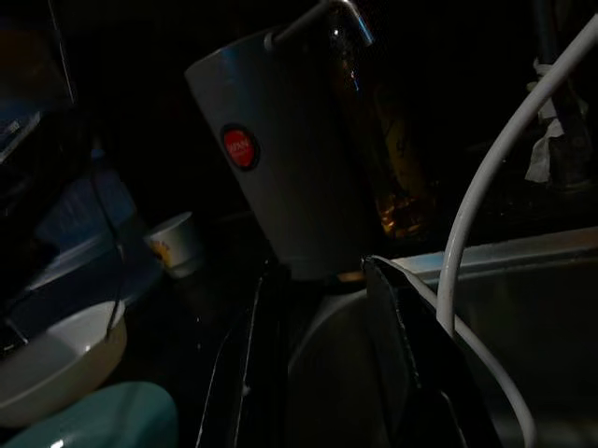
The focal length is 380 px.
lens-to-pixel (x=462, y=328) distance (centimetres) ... 32
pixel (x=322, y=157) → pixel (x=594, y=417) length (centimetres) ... 34
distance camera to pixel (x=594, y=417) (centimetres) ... 34
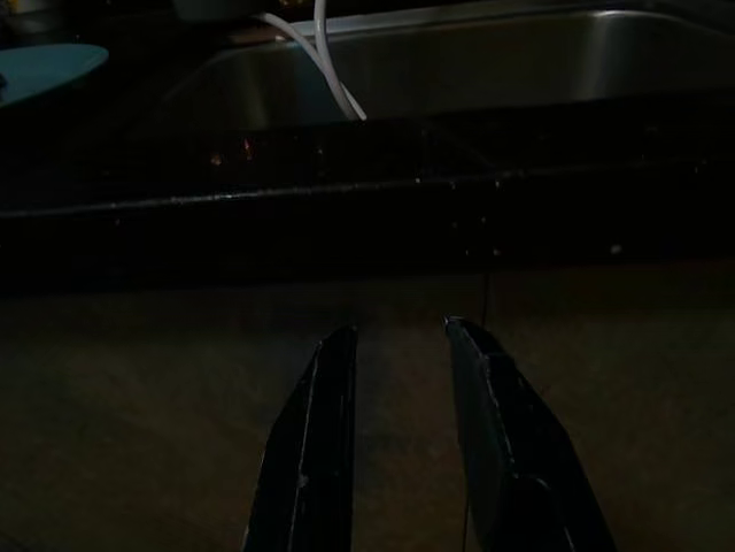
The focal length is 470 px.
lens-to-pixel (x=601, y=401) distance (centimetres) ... 25
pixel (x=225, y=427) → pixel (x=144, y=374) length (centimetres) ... 6
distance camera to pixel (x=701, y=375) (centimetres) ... 24
